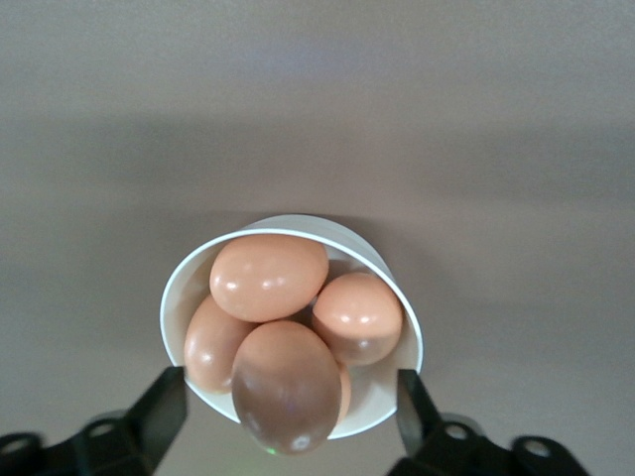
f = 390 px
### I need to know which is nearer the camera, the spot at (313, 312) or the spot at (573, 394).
the spot at (313, 312)

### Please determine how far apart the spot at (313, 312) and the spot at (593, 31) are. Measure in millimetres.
about 157 mm

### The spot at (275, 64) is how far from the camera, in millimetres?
about 164 mm

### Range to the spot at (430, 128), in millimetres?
about 166 mm

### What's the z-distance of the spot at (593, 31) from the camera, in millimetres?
about 143 mm

